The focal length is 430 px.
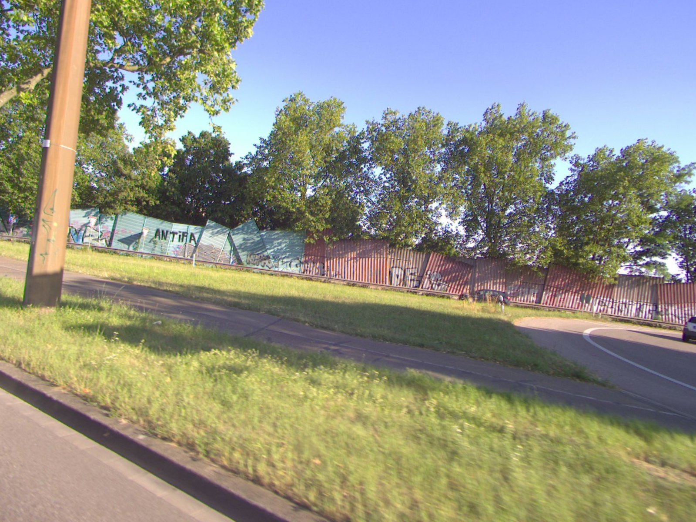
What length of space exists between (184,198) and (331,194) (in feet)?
57.8

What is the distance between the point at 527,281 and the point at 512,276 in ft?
5.06

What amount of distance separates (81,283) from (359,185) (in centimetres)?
3294

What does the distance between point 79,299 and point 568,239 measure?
48435 millimetres

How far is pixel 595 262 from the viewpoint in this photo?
47.1m

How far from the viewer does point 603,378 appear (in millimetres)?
9474

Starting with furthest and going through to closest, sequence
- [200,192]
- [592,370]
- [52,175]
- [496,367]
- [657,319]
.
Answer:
[200,192] > [657,319] > [592,370] > [496,367] > [52,175]

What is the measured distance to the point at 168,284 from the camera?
1699 cm

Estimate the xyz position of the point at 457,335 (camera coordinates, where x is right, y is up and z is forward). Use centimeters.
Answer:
(318, -208, 1243)

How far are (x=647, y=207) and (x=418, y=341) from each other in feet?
143

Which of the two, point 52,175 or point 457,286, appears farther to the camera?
point 457,286

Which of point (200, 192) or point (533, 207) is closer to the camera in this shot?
point (533, 207)

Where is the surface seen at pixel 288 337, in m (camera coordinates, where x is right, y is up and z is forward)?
(-1.26, -1.56, 8.99)

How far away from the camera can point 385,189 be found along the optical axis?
42.3 metres

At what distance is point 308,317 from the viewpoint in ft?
41.2

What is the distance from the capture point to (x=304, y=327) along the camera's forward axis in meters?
10.9

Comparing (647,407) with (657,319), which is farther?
(657,319)

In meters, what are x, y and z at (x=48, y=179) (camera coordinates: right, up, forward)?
(-4.87, 1.27, 6.96)

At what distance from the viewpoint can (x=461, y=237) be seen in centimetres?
4737

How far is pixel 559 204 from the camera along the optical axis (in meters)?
41.4

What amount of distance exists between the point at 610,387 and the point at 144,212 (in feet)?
158

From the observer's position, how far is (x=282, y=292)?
19.9m

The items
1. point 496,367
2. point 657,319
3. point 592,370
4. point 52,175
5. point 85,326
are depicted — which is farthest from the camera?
point 657,319
